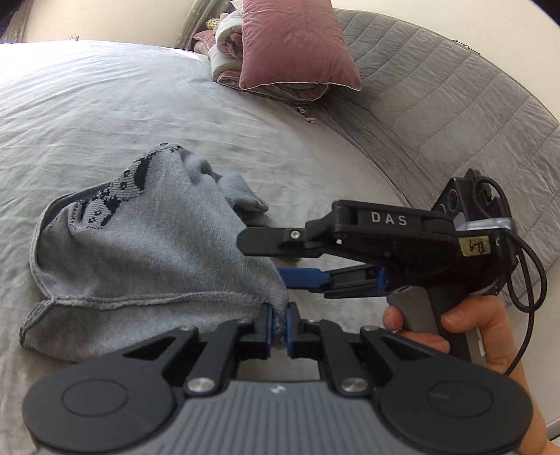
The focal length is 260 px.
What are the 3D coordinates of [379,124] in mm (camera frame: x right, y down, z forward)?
(374, -451, 838)

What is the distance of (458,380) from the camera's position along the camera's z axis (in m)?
0.053

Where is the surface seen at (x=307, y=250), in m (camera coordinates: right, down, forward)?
(0.017, 0.002, 0.152)

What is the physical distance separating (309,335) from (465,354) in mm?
124

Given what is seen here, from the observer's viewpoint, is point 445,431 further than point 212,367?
No

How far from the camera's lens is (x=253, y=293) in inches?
5.67

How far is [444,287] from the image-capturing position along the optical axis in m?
0.155

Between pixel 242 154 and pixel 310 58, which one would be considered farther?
pixel 310 58

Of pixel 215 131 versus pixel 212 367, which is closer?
pixel 212 367

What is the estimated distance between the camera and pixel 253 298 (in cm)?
14.4

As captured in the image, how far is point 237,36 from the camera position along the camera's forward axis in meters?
0.728

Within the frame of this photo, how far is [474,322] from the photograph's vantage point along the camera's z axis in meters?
0.129

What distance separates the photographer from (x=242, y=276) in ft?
0.481

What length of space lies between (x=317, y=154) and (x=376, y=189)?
0.193m

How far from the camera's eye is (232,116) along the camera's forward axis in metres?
0.622

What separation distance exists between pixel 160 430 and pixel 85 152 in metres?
0.424

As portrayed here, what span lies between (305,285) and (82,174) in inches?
12.91

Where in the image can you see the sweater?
(147, 245)
